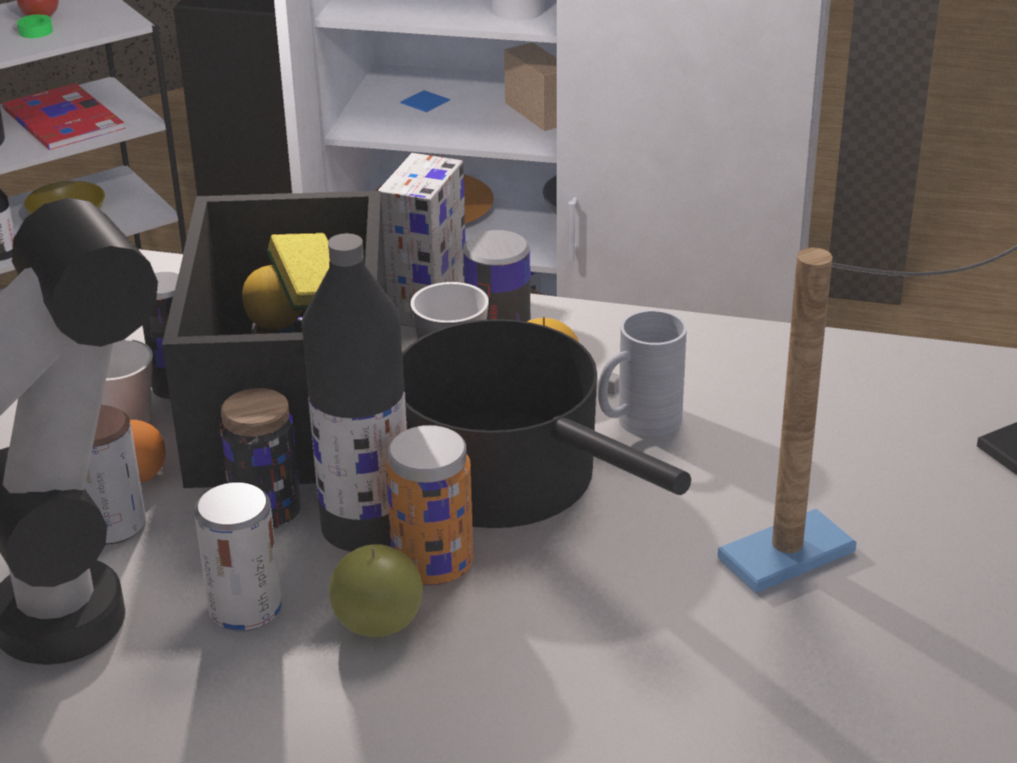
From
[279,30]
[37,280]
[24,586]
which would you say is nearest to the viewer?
[37,280]

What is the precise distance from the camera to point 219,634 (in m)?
1.563

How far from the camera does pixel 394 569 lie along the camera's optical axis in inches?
59.98

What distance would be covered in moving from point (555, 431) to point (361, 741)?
1.151 ft

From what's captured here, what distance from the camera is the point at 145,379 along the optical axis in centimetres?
179.7

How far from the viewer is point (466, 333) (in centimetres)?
178.4

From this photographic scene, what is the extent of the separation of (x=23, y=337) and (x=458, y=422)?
0.560 meters

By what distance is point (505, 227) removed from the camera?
295.3cm

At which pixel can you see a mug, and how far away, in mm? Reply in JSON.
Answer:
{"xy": [648, 374], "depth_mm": 1762}

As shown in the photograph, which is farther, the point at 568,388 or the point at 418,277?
the point at 418,277

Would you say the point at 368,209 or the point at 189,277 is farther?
the point at 368,209

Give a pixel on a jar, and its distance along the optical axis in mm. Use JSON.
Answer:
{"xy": [262, 448], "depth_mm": 1627}

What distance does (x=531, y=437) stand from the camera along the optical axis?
1.629m

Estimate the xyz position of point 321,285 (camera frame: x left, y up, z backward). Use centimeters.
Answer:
(16.4, 8.5, -153.8)

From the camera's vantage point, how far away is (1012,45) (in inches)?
180.77

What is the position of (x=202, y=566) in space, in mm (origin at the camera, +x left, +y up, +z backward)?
(270, -163, -1544)

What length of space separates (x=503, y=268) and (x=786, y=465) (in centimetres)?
45.9

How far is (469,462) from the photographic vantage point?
158.1cm

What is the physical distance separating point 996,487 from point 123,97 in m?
1.894
